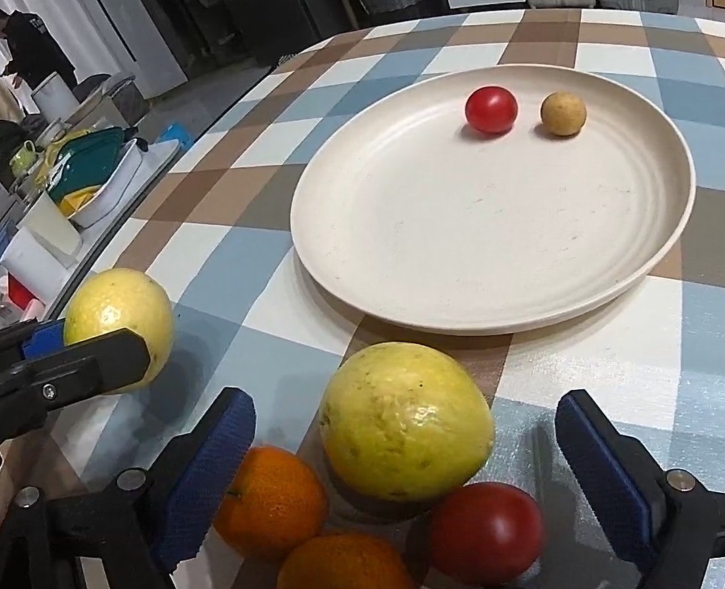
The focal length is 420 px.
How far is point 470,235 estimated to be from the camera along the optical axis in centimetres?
18.6

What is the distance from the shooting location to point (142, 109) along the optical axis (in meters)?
1.58

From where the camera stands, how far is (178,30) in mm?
2469

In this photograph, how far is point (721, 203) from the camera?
0.466 ft

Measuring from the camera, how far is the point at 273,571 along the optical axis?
0.13 meters

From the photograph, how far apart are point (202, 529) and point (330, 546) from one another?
0.125 feet

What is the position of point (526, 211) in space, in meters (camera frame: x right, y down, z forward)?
(0.077, -0.039, 0.182)

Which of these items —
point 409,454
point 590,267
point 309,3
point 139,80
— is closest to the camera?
point 409,454

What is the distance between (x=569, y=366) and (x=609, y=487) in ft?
0.22

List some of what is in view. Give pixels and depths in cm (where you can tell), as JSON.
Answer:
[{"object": "white plate", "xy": [453, 250], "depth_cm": 18.4}, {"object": "small tan fruit", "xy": [562, 112], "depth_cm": 19.2}, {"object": "cluttered counter", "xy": [47, 195]}, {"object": "small red tomato", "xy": [490, 109], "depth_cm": 21.0}]

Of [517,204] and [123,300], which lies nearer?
[123,300]

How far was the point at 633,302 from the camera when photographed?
0.14 meters

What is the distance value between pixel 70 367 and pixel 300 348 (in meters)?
0.10

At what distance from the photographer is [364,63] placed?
38.7 centimetres

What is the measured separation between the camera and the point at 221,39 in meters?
2.45

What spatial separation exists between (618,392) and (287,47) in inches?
101.61

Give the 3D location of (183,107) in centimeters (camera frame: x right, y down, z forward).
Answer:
(-131.9, -131.9, 258.8)

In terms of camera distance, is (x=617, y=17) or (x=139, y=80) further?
(x=139, y=80)
